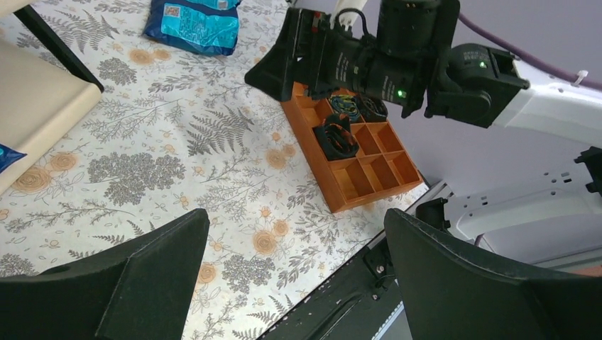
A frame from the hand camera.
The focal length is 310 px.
**Question:** The spot at pixel <80, 139> is how far from the camera? Give it in centimetres.
**Answer:** Roughly 44.0 centimeters.

**Question:** Let me check the distance from the spot at pixel <192, 246> to the spot at pixel <100, 299>. Give it in centimetres.
**Answer:** Roughly 5.8 centimeters.

**Question:** Is it more than 9 centimeters from the camera to the spot at pixel <192, 246>? Write 1 for yes and 0 for no.
**Answer:** 1

**Question:** Is it the spot at pixel <100, 299> or the spot at pixel <579, 161> that's closer to the camera?
**Answer:** The spot at pixel <100, 299>.

**Question:** What distance separates the spot at pixel <119, 203> from the camera? Give it in centimetres.
**Answer:** Roughly 42.3 centimeters.

**Question:** How far into the scene is the spot at pixel <212, 280>, counting from the camera? Give it in centimetres.
**Answer:** Roughly 43.4 centimeters.

**Question:** Estimate, in the real 3D scene, the distance from the spot at pixel <579, 161> to the spot at pixel <56, 67>. Give it in centimetres.
**Answer:** Roughly 76.0 centimeters.

**Question:** distance from camera to the spot at pixel <56, 67>? Give it in centimetres.
**Answer:** Roughly 44.3 centimeters.

